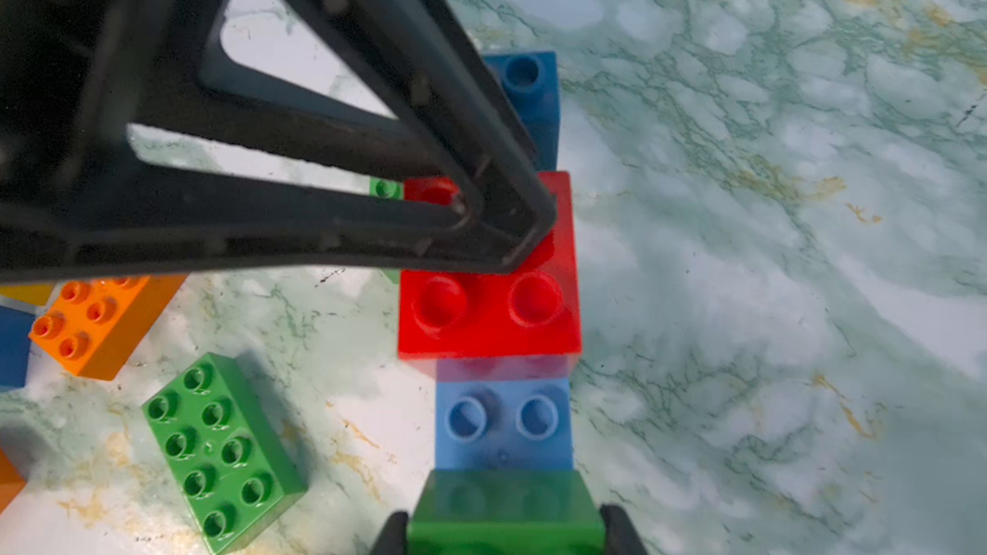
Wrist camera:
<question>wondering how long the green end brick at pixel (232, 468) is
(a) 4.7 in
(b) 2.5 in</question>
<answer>(b)</answer>
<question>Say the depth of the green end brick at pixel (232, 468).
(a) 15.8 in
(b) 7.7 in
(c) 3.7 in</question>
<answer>(b)</answer>
